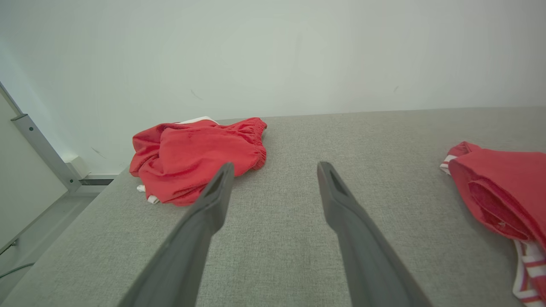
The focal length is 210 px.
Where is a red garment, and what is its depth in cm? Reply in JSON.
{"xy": [184, 150], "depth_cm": 26.7}
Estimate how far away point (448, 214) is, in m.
0.211
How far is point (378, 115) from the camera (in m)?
0.416
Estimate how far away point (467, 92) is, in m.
0.557
